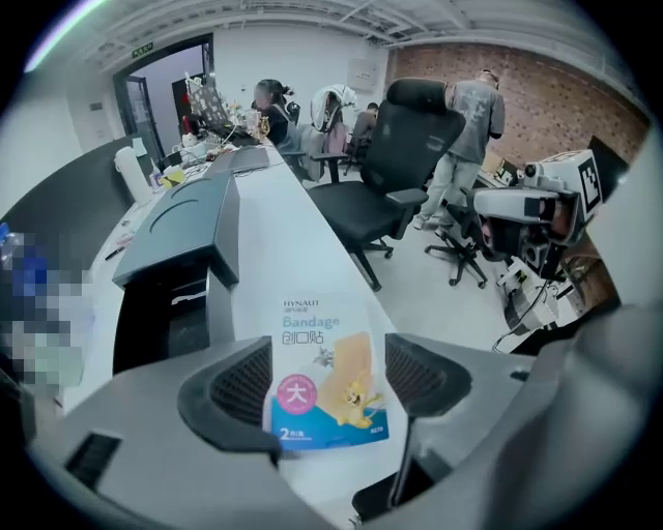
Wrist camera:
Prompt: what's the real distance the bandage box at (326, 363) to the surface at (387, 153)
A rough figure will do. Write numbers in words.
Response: One thousand sixteen millimetres.

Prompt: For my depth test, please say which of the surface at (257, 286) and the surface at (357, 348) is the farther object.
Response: The surface at (257, 286).

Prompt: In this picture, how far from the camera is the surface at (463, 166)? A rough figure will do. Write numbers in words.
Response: Nine hundred ninety-four millimetres.

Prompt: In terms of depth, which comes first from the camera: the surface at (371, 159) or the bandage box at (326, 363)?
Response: The bandage box at (326, 363).

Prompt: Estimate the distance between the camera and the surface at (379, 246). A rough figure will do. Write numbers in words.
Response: One thousand one hundred sixty-six millimetres.

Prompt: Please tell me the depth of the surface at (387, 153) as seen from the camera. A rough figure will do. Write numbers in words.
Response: Seven hundred sixty-three millimetres.

